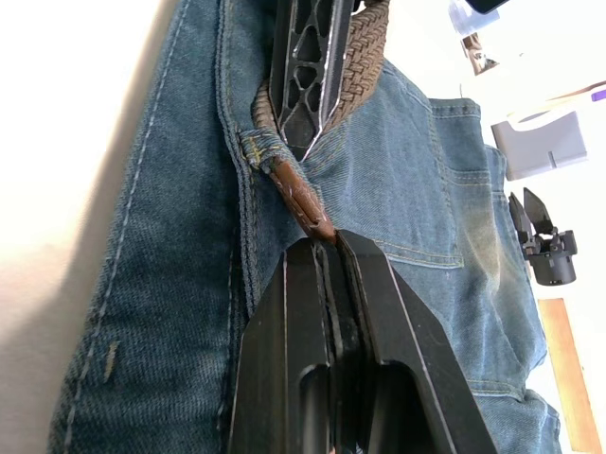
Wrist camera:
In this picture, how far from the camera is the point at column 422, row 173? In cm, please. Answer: About 30.6 centimeters
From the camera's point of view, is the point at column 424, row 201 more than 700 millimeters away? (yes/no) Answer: No
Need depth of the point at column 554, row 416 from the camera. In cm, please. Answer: About 35.1 centimeters
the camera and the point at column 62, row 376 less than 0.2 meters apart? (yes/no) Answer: Yes
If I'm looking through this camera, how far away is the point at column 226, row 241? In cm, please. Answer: About 11.6 centimeters
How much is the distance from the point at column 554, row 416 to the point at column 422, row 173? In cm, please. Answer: About 27.1 centimeters
